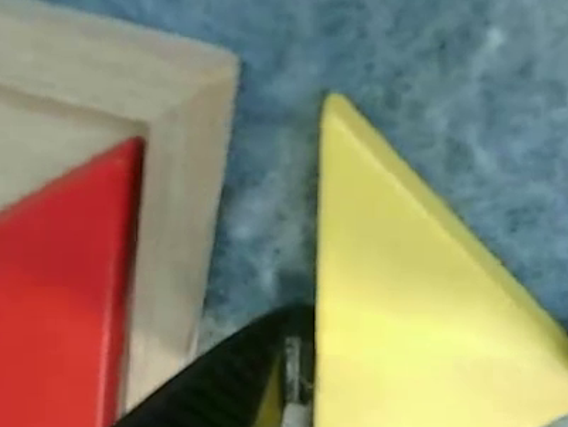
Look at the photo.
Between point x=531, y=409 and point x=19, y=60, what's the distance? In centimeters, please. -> 9.0 cm
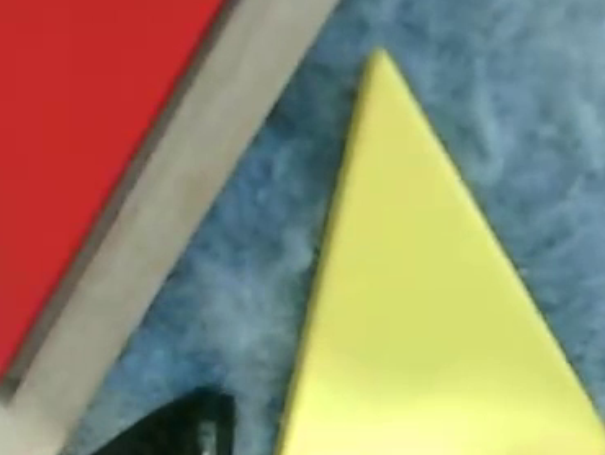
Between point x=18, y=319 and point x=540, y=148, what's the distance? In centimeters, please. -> 7.0 cm
